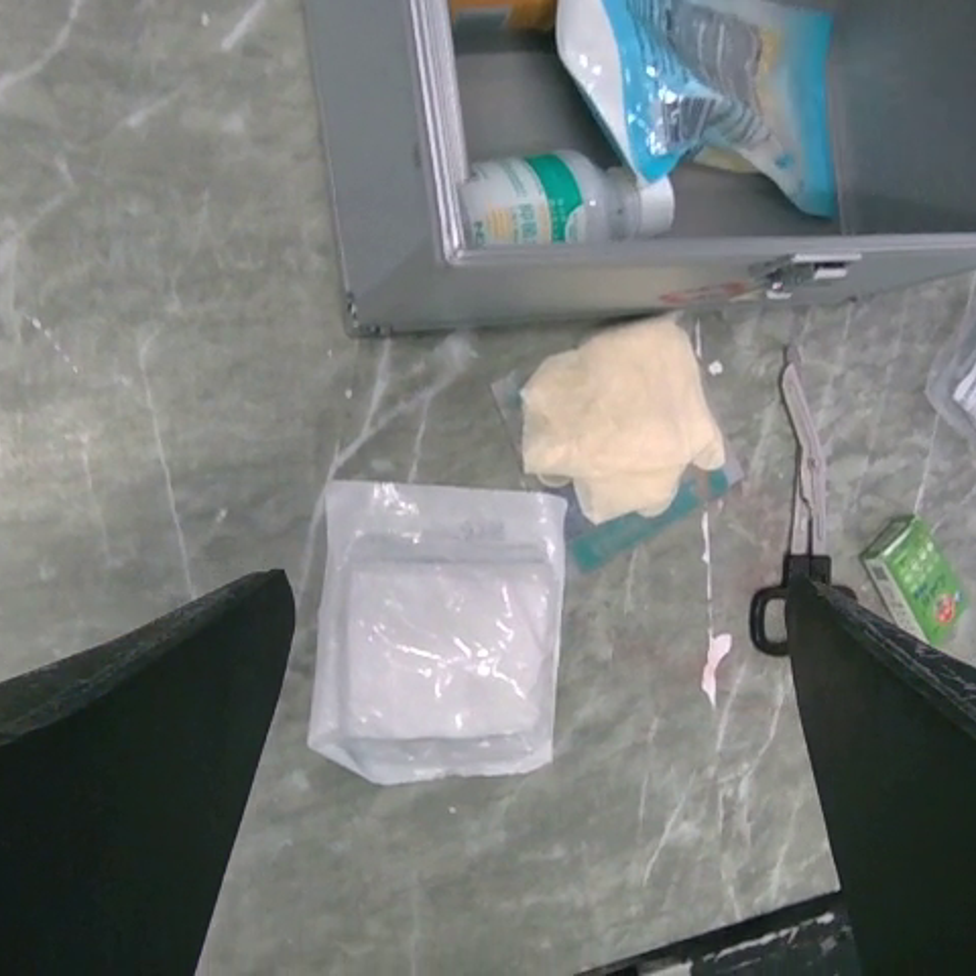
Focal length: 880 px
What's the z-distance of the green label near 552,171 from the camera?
12.2 in.
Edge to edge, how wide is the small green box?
1.5 in.
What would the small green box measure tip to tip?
2.5 in.
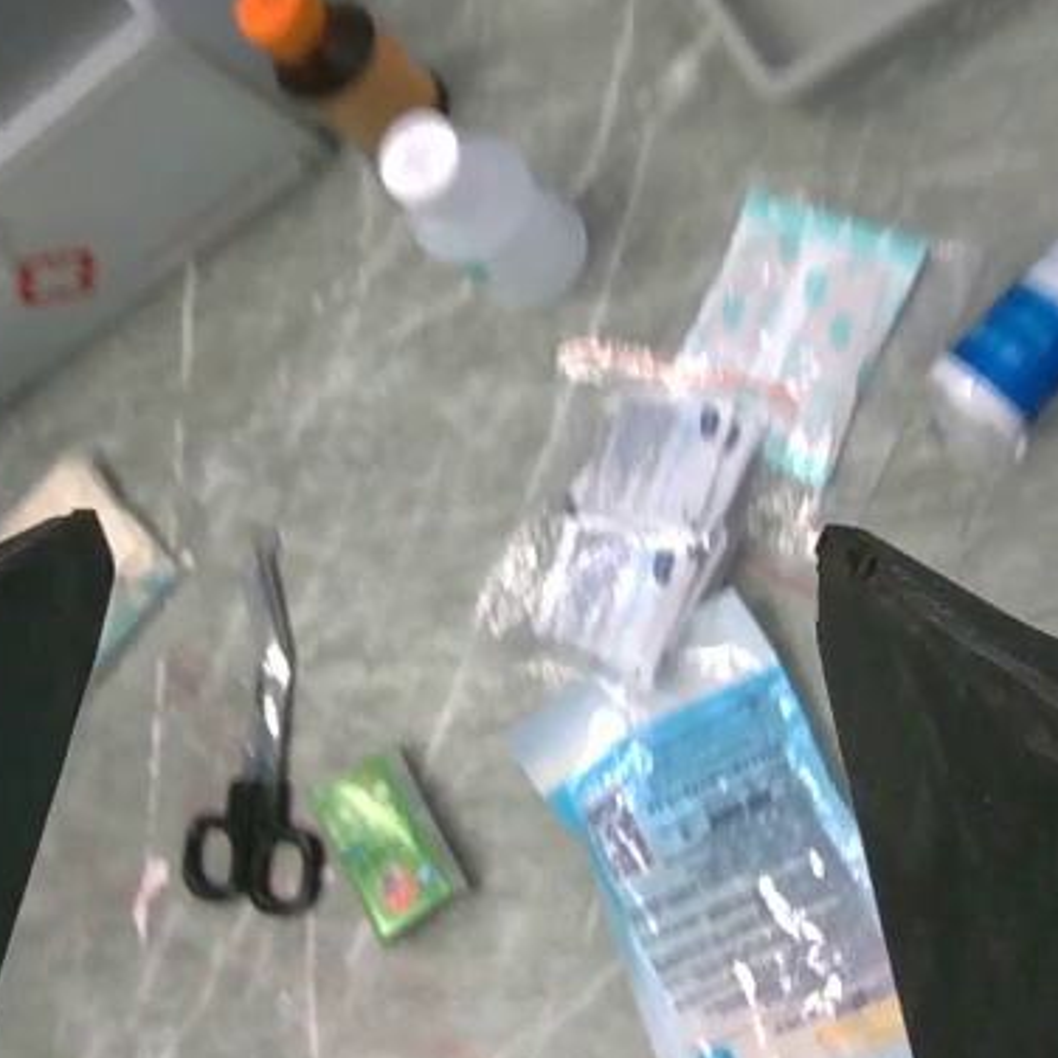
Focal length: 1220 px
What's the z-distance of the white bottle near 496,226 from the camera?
16.1 in.
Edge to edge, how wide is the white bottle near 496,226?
1.8 in.
